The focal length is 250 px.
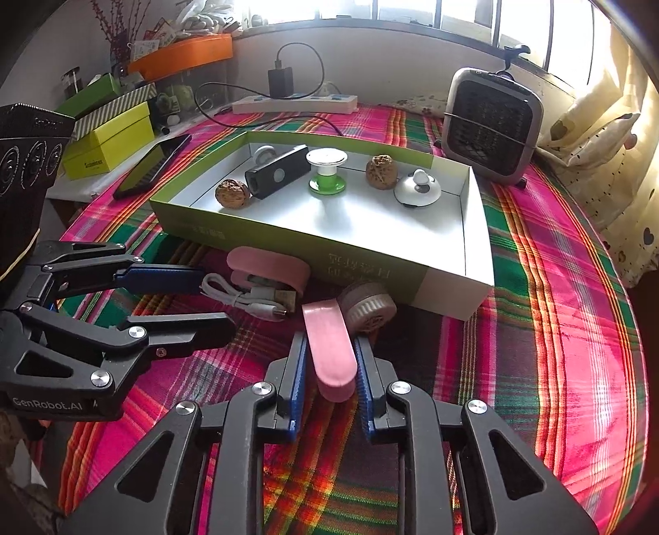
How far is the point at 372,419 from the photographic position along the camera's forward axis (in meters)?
0.069

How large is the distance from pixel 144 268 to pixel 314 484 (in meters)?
0.142

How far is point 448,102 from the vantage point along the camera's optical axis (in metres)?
0.225

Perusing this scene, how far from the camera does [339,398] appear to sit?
3.89 inches

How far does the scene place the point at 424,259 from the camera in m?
0.163

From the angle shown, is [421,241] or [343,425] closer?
[343,425]

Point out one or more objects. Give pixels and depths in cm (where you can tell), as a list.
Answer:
- green-and-white spool [328,171]: 19.6 cm
- pink case [272,268]: 13.5 cm
- pink handle [330,350]: 10.3 cm
- white cable [243,298]

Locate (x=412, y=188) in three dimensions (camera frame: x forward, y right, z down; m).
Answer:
(0.191, 0.070, -0.072)

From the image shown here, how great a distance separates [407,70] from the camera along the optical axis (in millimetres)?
402

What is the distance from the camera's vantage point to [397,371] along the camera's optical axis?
119 mm

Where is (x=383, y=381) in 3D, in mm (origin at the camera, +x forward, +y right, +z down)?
(84, 20, 38)

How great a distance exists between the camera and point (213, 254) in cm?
16.9

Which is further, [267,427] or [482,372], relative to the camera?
[482,372]

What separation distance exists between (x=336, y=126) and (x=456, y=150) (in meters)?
0.183

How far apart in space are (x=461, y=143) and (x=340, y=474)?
329mm

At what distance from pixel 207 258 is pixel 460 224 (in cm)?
20.0

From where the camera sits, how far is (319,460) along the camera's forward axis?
0.300 feet

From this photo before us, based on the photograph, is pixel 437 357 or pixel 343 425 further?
pixel 437 357
